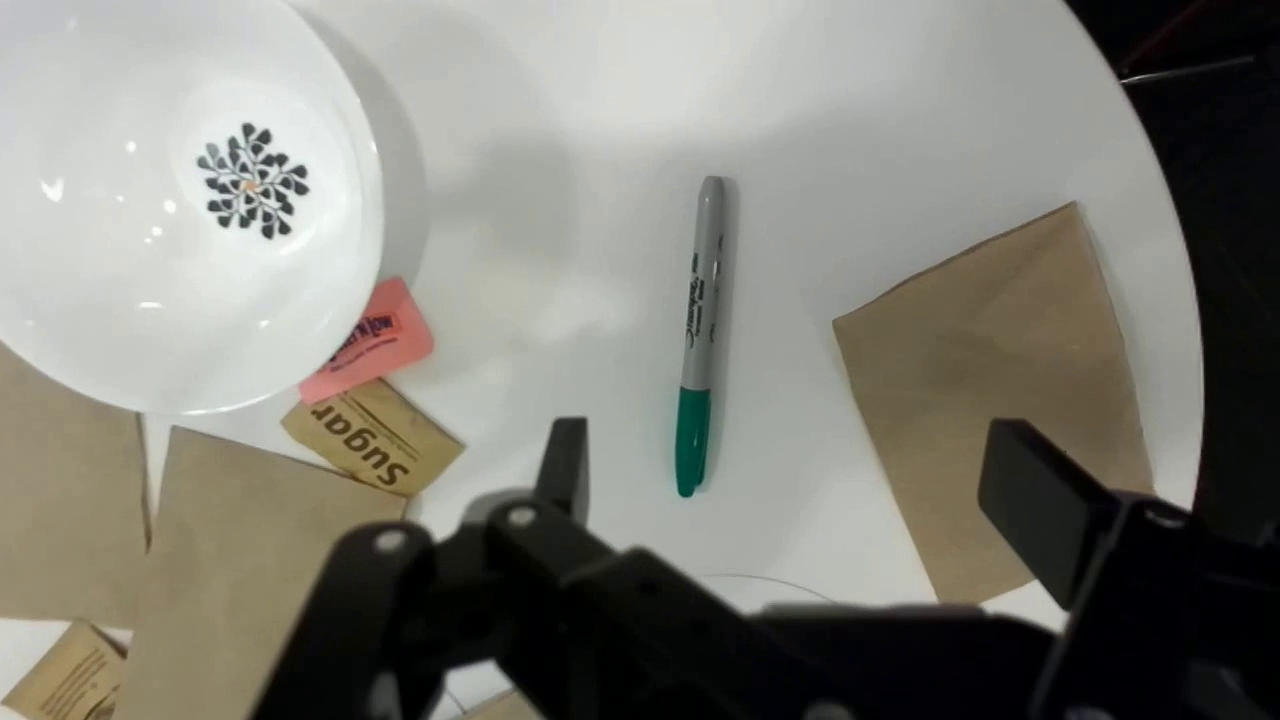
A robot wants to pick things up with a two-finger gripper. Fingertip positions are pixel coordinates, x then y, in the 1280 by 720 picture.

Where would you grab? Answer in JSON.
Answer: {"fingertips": [[667, 360], [727, 364]]}

